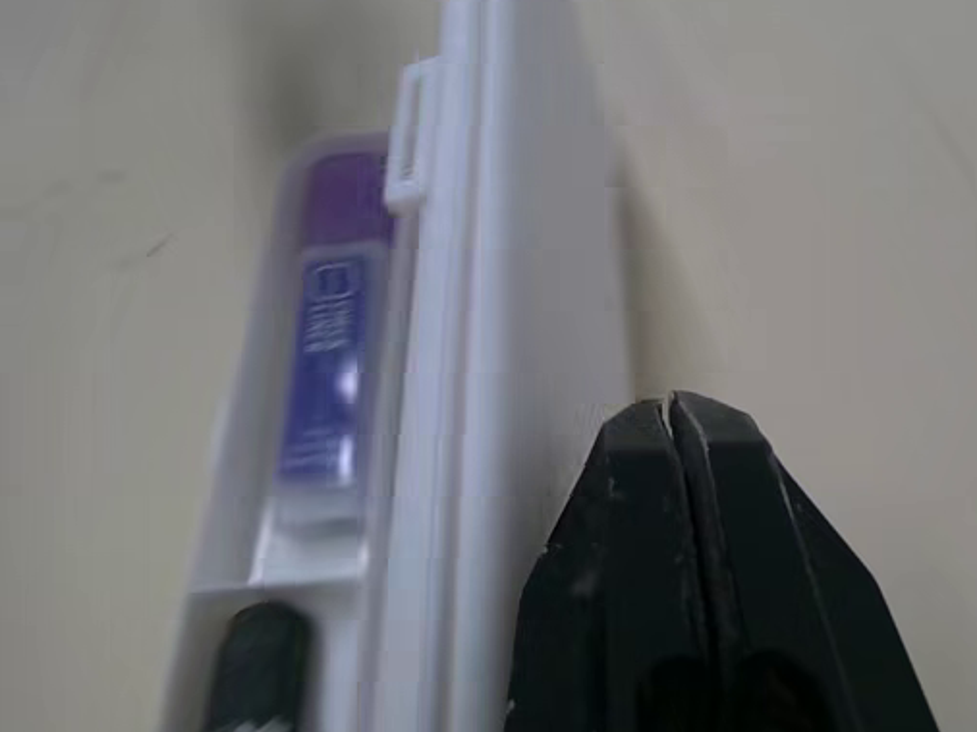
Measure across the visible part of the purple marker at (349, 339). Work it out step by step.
Real span ~ 2.1 cm
Opposite edges: (295, 334), (380, 343)
Span in the image = sqrt((380 - 295)**2 + (343 - 334)**2) = 85 px
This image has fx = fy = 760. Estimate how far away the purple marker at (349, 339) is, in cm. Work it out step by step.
Depth = focal length * real span / span in the image = 760 * 2.1 / 85 = 18.8 cm
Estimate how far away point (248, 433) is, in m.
0.198
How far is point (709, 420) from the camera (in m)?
0.083
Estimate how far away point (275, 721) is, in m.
0.150
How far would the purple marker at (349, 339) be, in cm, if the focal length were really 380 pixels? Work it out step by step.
Depth = focal length * real span / span in the image = 380 * 2.1 / 85 = 9.4 cm
